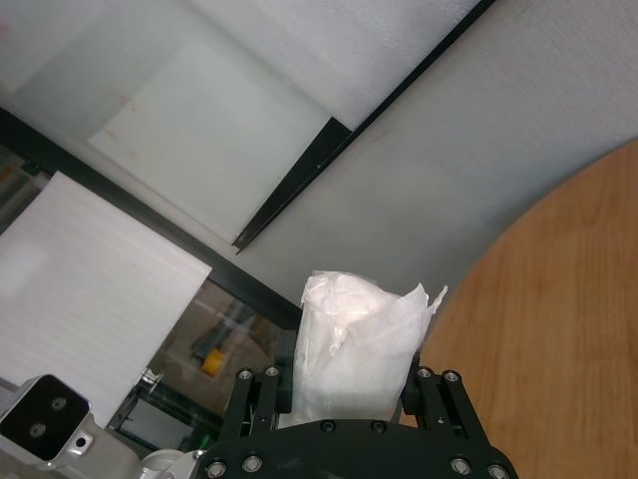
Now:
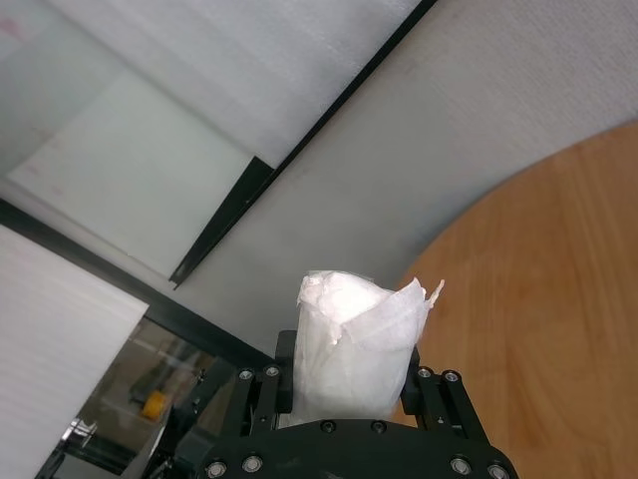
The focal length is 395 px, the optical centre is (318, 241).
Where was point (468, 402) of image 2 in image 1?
on the gripper
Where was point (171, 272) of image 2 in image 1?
[235, 237]
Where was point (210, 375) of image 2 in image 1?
hidden
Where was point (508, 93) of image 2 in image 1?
out of view
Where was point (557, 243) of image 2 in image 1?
out of view
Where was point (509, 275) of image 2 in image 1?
[631, 251]
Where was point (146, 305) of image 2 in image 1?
[209, 268]
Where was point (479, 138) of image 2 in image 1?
[599, 93]
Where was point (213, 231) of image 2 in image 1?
[280, 196]
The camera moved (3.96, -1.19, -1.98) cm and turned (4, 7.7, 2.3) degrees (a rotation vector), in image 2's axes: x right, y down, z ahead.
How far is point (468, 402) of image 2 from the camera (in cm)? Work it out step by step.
Same point in image 1: it moves with the camera, so can't triangulate
Depth ≈ 12.9 cm
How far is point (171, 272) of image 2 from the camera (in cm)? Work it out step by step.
Same point in image 1: (235, 237)
Lens distortion: small
With the camera's turn undone = (235, 237) rotated by (-4, -7.7, -2.3) degrees = (178, 270)
Disparity in x = 178 - 171 = 7 px, too small to triangulate
Depth ≈ 178.1 cm
